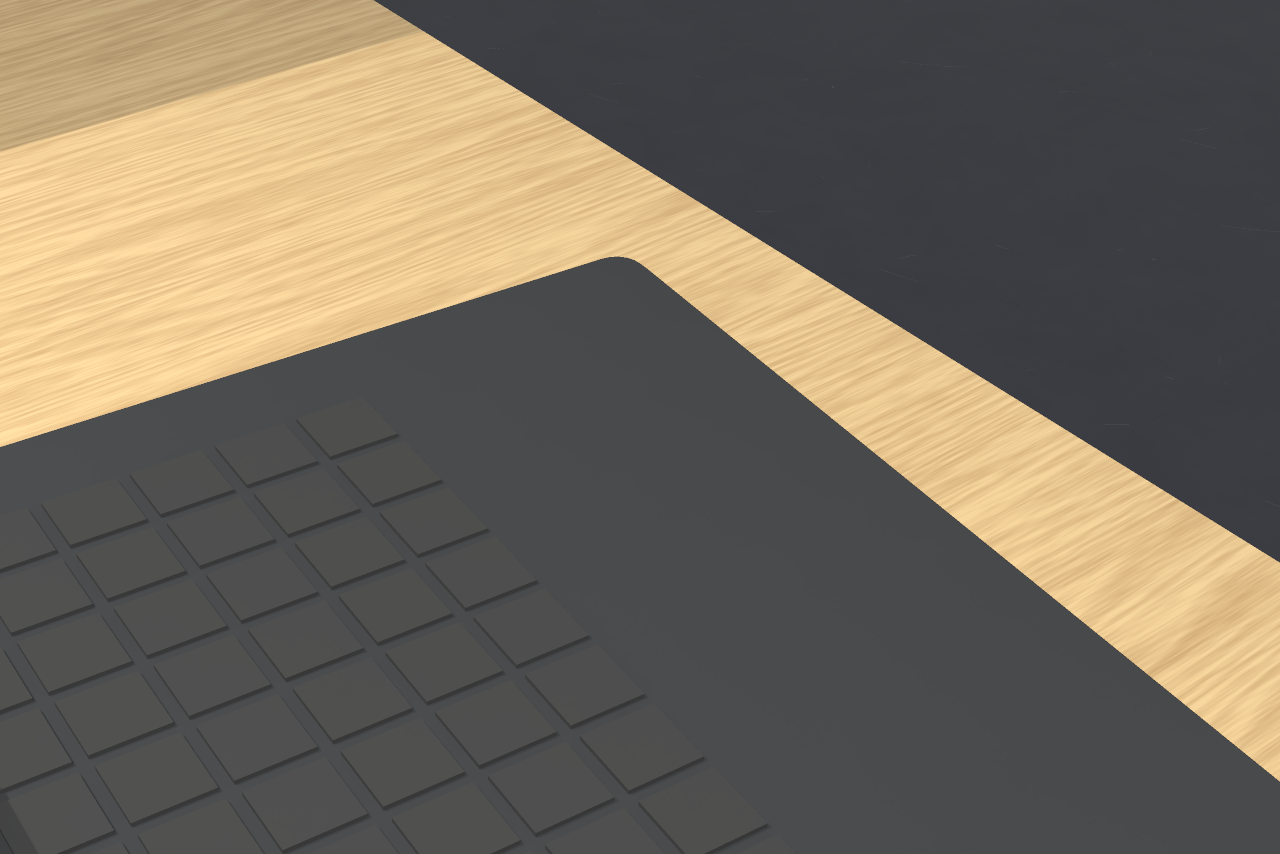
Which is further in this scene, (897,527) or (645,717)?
(897,527)

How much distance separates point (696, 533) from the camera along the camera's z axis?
42.7cm

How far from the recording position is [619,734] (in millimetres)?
378

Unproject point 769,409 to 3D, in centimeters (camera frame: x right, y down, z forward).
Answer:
(2.9, -0.4, 46.4)

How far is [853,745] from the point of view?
37.9cm

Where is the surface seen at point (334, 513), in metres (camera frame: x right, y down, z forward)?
(-0.062, 0.018, 0.427)

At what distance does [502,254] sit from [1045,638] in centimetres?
19.6

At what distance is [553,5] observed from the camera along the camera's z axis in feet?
6.97

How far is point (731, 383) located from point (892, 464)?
0.133 ft

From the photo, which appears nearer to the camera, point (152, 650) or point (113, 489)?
point (152, 650)

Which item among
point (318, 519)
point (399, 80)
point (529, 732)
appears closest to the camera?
point (529, 732)

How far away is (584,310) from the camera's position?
49.4 centimetres

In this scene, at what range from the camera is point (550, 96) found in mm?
1962

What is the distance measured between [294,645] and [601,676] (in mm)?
58

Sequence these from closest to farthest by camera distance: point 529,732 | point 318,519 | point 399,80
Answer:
1. point 529,732
2. point 318,519
3. point 399,80

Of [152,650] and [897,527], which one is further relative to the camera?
[897,527]

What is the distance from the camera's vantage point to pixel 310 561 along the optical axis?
41.5 centimetres

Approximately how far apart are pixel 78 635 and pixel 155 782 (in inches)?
1.70

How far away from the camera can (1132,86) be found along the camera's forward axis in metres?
2.02

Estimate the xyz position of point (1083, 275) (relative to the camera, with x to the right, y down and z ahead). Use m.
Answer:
(0.365, -0.125, 1.733)

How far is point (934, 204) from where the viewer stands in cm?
182.1

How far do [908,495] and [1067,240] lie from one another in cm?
138.3

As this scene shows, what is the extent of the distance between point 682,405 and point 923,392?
6.6 centimetres
